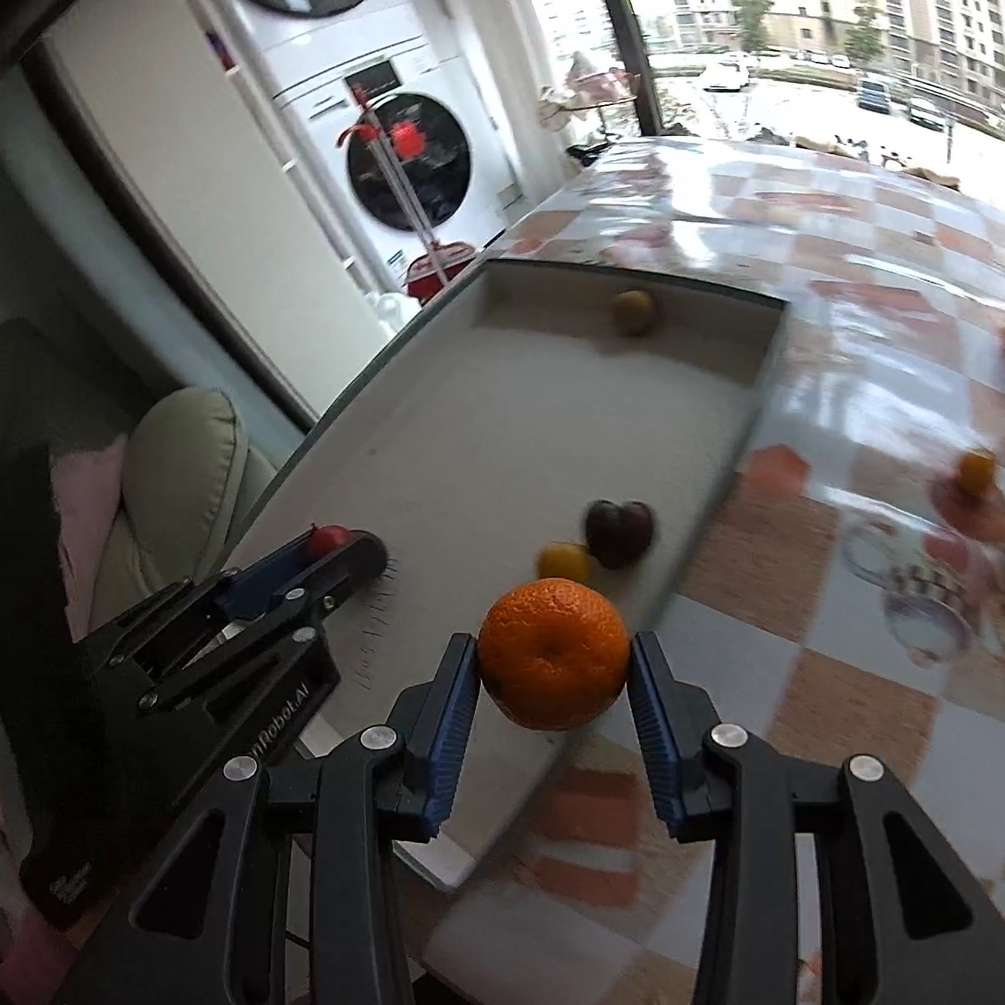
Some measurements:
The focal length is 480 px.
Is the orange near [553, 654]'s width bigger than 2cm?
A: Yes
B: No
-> A
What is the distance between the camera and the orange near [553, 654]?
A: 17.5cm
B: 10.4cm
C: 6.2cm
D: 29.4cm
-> B
